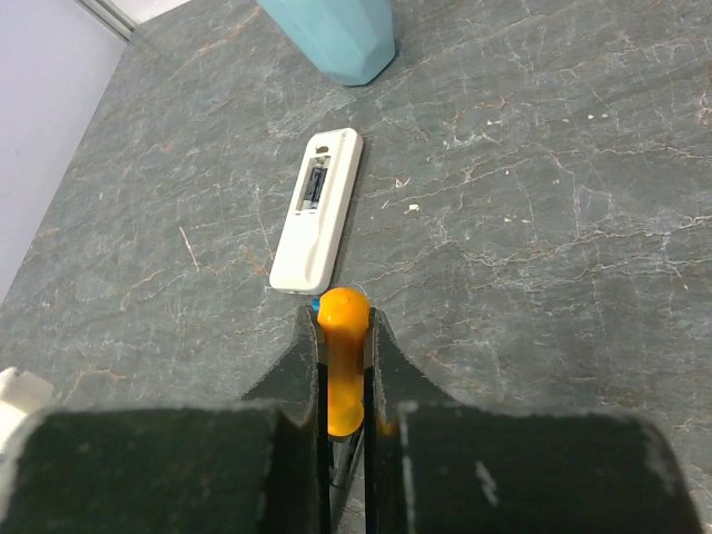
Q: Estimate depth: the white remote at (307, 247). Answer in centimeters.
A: 30.5
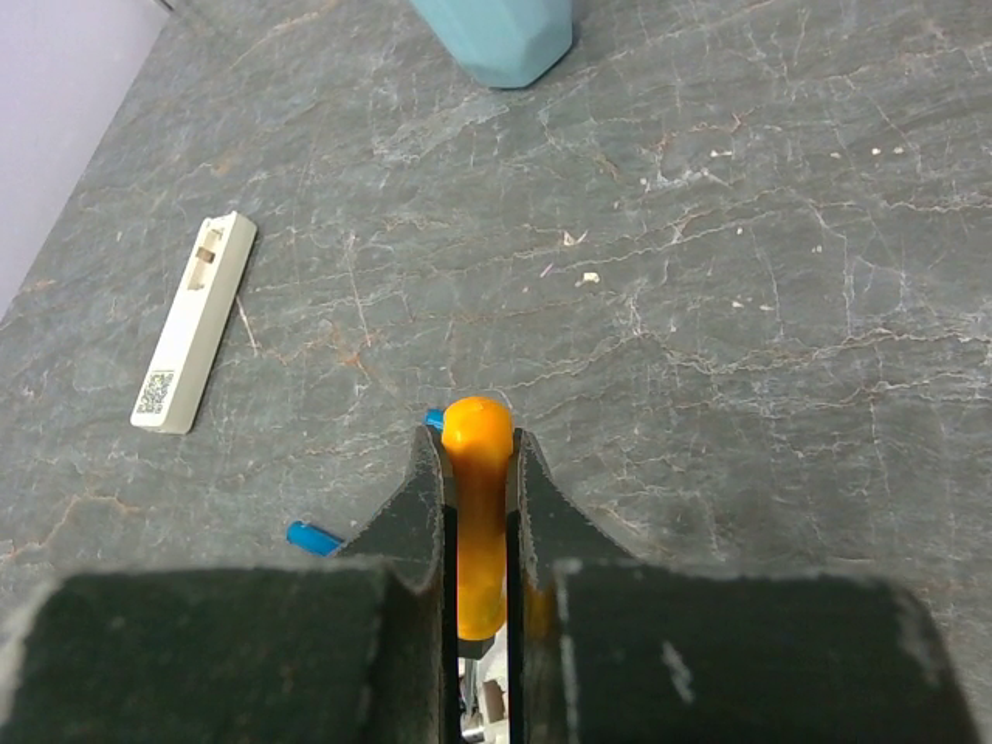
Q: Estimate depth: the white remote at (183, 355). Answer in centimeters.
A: 36.4
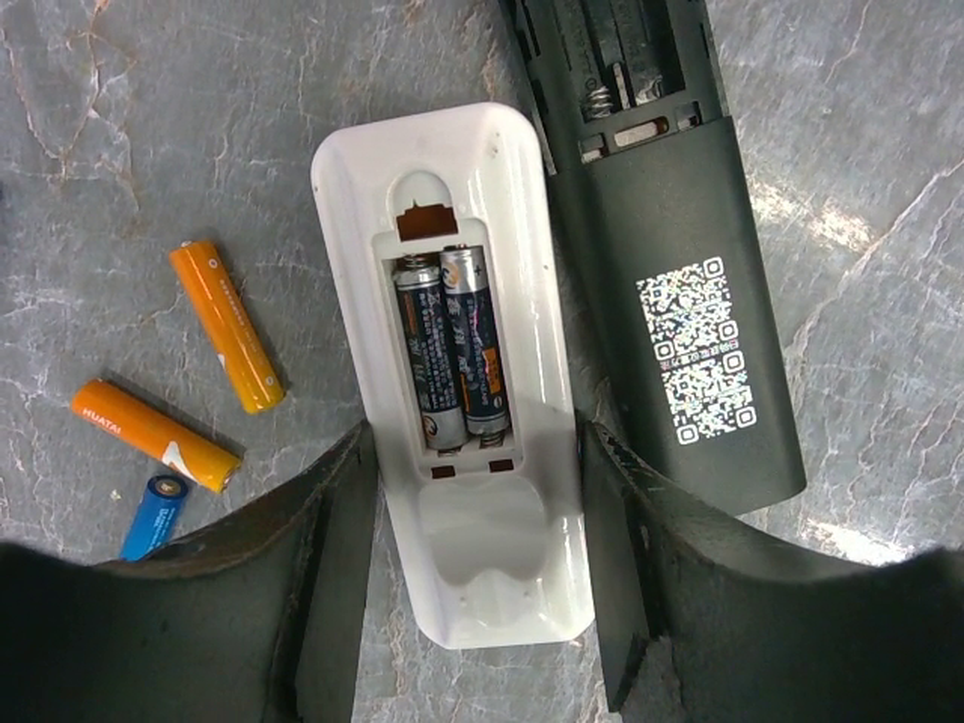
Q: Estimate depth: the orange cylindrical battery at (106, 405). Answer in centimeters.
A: 14.8
